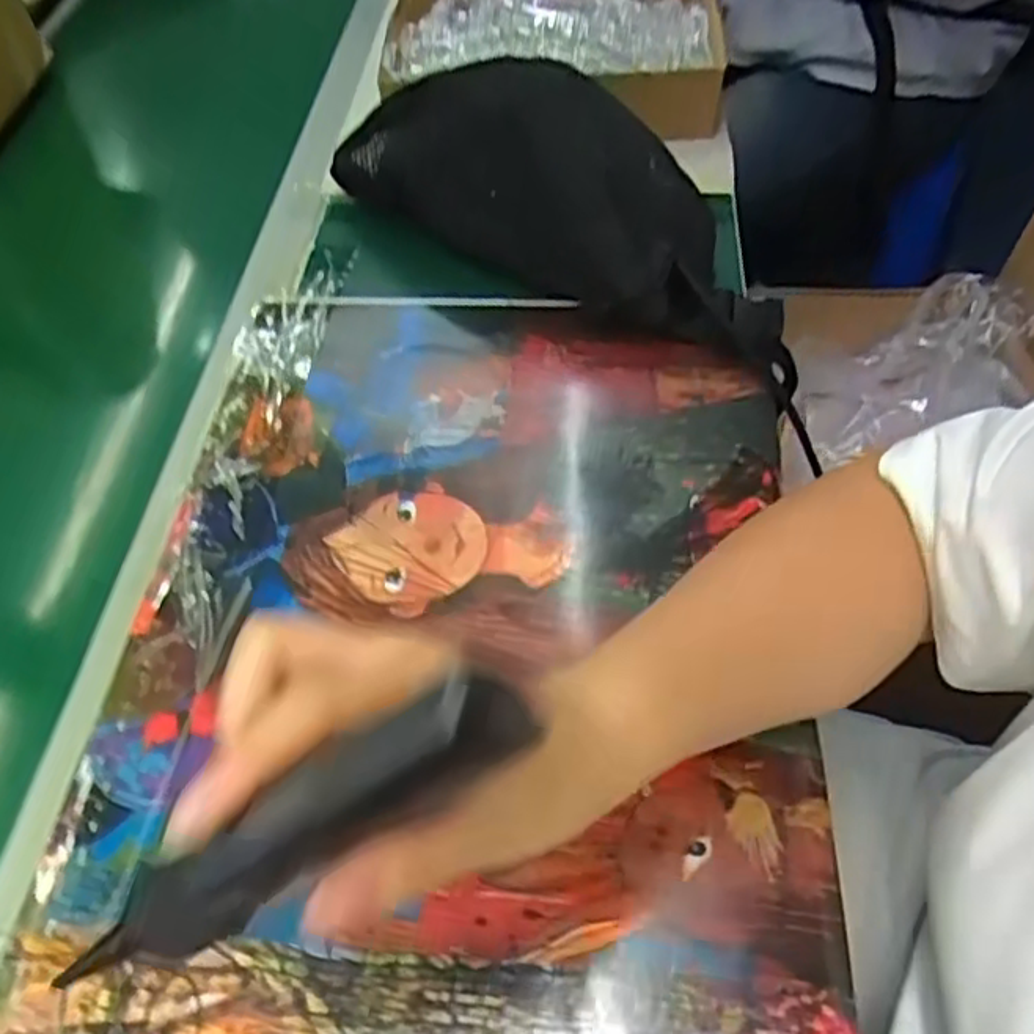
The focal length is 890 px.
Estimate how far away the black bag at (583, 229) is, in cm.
58.3
